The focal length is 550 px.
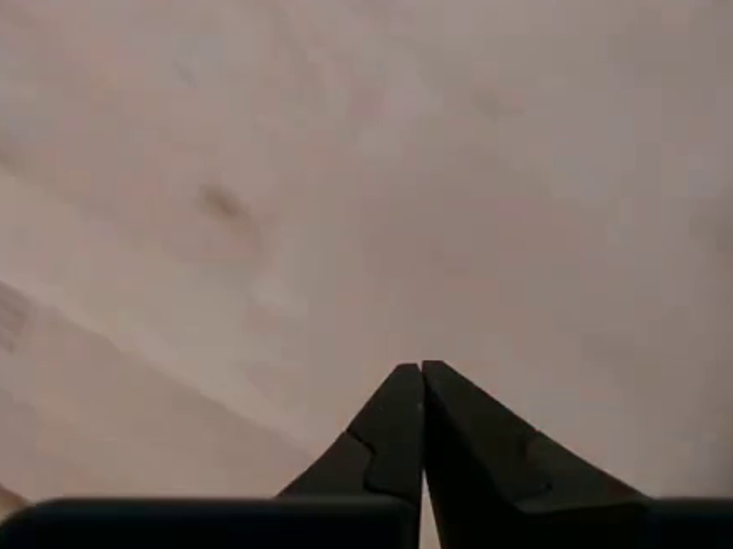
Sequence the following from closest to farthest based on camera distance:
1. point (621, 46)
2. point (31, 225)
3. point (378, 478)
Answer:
point (378, 478) → point (621, 46) → point (31, 225)

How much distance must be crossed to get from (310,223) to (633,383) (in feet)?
0.42

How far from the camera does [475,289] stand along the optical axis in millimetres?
193

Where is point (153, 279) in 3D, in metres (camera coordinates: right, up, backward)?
(-0.083, -0.002, -0.212)

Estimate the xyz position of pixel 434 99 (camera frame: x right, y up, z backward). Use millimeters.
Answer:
(22, 57, -180)

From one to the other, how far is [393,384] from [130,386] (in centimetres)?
17.2

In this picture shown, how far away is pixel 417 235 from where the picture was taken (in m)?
0.19

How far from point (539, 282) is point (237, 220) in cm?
11.0

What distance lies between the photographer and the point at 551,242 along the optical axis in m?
0.18

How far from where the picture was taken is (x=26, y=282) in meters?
0.22

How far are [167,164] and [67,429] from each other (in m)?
0.13

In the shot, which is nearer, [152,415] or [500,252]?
[500,252]

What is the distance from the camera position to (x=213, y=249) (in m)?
0.20

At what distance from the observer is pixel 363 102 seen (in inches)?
7.24

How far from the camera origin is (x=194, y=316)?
213mm

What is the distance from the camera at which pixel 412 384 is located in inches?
3.56

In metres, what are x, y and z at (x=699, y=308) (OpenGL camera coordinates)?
(0.111, -0.011, -0.182)

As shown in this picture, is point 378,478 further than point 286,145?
No

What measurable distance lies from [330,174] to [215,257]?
0.06m

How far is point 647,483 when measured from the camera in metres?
0.20

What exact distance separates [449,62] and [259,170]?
0.242ft

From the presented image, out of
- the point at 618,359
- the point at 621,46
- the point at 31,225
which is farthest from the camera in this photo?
the point at 31,225
